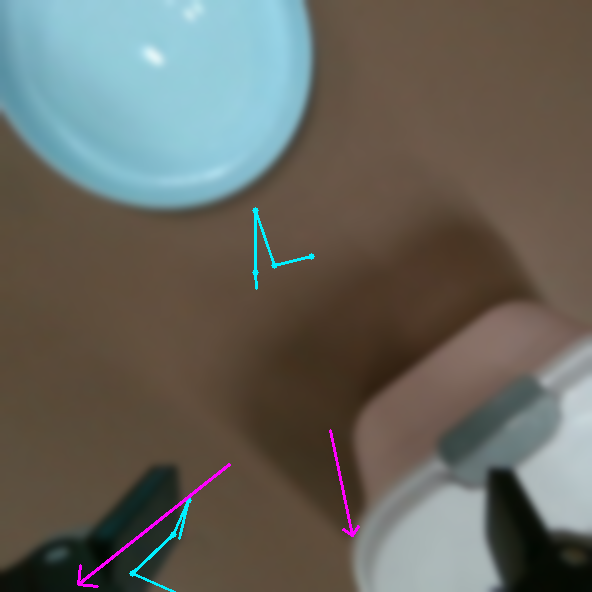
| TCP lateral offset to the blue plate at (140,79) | 12.8 centimetres to the left. |
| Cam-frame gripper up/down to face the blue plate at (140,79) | Up. |
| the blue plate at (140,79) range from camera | 31.7 centimetres. |
